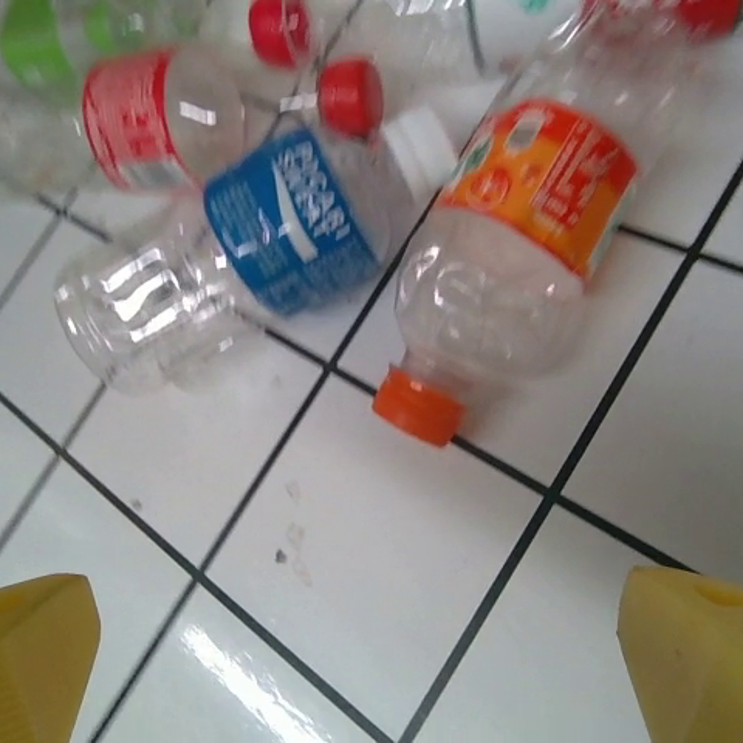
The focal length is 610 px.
Which side edge of the frame is the orange-label bottle at [545, 171] farthest from: left or right? Answer: left
To push the orange-label bottle at [545, 171] out of the shot without it ever being centred, should the camera turn left or right? Answer: left
